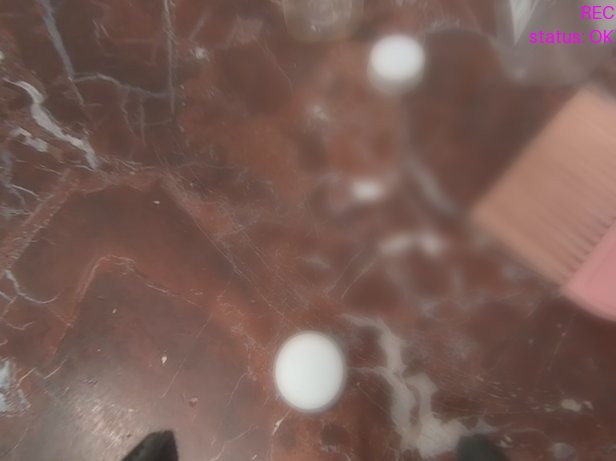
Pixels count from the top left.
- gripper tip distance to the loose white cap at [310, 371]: 0.10 meters.
